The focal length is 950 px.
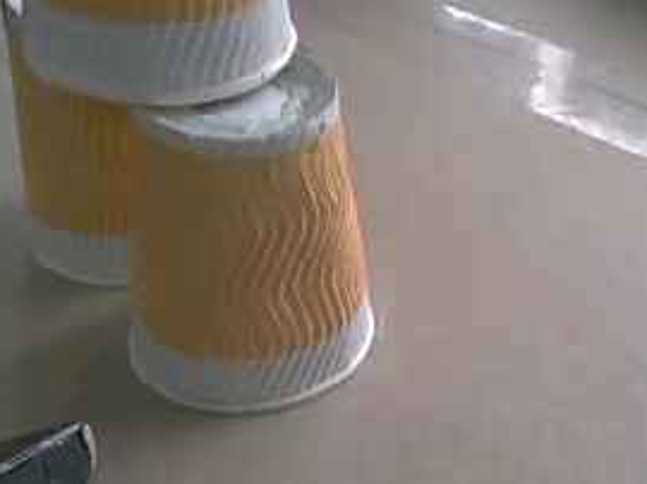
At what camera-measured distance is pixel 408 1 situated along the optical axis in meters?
0.475

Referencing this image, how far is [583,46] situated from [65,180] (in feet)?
0.824

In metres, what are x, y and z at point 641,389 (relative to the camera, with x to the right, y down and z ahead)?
(0.092, 0.043, 0.267)

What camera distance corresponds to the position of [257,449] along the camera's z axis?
0.831 ft

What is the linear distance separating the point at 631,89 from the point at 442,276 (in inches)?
6.04

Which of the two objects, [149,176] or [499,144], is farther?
[499,144]

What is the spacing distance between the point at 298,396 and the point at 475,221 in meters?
0.104

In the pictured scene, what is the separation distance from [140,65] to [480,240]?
13.8 cm

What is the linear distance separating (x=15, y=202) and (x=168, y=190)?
0.400 feet

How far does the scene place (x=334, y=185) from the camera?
25.5 centimetres

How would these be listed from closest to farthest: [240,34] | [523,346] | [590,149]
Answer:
[240,34] < [523,346] < [590,149]

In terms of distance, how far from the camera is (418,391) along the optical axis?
268 millimetres

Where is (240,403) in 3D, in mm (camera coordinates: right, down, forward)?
(-23, 46, 267)

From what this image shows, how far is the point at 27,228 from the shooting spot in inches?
12.90

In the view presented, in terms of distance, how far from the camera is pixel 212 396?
0.267 m

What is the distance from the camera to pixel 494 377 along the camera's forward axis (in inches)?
10.72

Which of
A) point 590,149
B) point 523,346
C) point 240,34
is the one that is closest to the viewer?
point 240,34

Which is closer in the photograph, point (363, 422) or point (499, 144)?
point (363, 422)

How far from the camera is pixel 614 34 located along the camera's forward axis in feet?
1.467

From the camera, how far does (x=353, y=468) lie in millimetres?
247

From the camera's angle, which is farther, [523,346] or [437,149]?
[437,149]

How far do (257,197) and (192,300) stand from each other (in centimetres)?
3.6

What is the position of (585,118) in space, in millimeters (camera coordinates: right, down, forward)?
(107, -50, 389)
